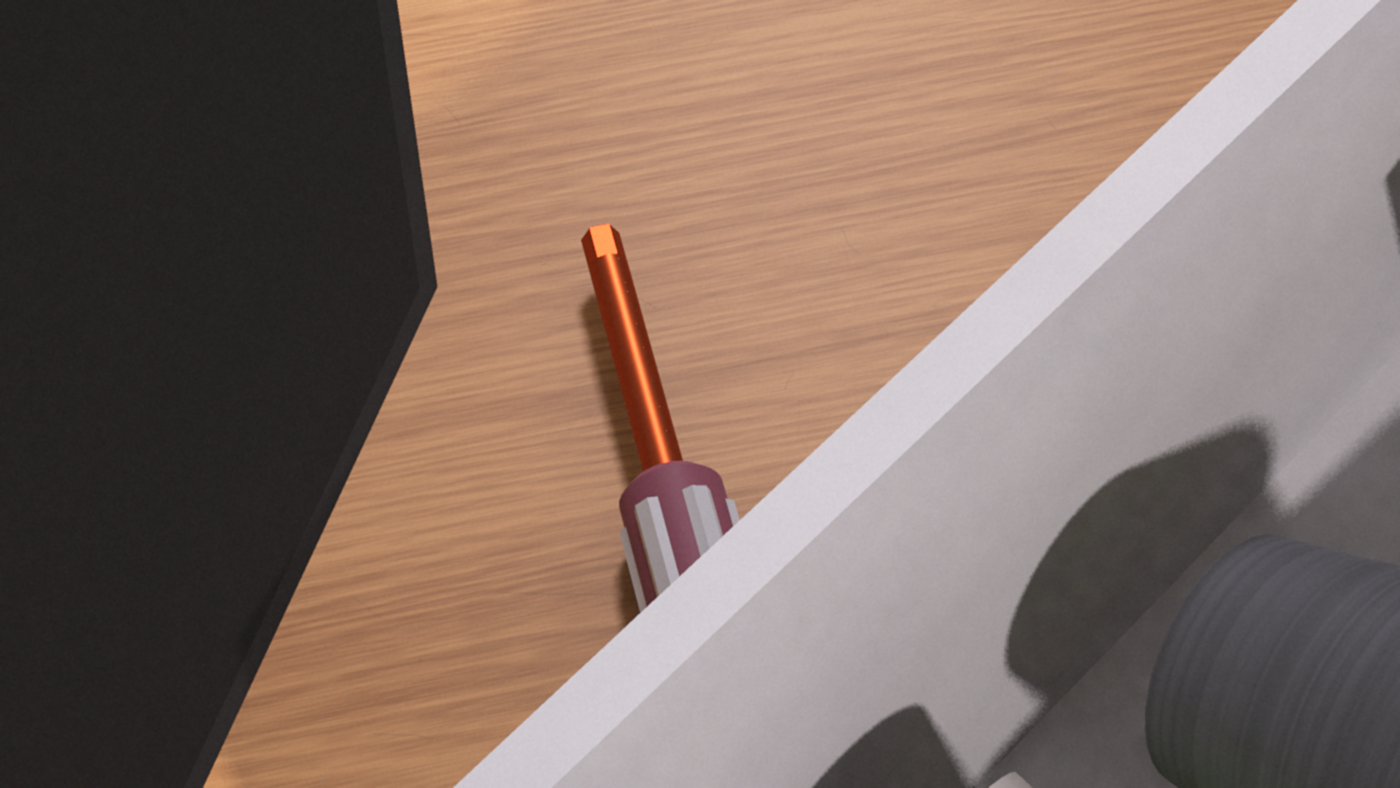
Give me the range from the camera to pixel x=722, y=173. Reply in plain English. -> Around 30.4 inches.
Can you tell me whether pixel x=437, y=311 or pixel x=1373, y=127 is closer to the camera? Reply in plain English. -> Pixel x=1373, y=127, it seems.
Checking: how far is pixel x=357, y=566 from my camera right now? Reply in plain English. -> Depth: 27.8 inches.
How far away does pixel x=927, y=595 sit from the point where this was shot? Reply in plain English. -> It's roughly 22.4 inches from the lens.
